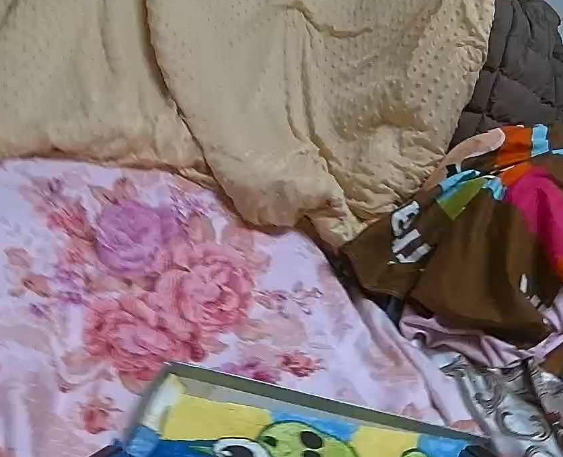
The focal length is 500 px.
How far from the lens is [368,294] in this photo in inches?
29.15

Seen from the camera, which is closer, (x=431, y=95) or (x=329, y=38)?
(x=431, y=95)

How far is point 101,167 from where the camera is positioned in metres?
0.69

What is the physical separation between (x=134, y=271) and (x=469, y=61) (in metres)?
0.65

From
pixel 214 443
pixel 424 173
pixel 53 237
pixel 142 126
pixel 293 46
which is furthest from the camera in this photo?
pixel 293 46

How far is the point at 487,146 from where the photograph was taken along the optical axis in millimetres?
788

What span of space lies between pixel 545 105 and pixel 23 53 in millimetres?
913

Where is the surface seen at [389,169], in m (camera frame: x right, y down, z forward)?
(0.174, -0.100, 0.814)

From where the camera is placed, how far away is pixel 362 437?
1.533ft

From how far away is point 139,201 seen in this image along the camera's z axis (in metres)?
0.68

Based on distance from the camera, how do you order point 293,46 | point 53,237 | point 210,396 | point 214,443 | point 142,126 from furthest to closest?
point 293,46 > point 142,126 > point 53,237 > point 210,396 > point 214,443

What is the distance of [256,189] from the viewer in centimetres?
72.1

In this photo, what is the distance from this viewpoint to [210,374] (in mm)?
470

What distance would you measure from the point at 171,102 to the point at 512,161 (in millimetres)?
556

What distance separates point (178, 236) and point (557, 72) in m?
0.89

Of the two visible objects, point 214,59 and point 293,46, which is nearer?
point 214,59

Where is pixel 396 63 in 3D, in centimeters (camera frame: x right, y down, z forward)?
(20.3, -30.7, 86.9)

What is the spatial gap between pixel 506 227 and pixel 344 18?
23.20 inches

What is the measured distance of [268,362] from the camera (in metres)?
0.56

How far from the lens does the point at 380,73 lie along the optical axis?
89.3 centimetres

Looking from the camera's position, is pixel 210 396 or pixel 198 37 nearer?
pixel 210 396

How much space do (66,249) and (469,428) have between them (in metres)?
0.52

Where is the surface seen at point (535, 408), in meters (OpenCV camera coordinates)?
(0.306, 0.204, 0.519)
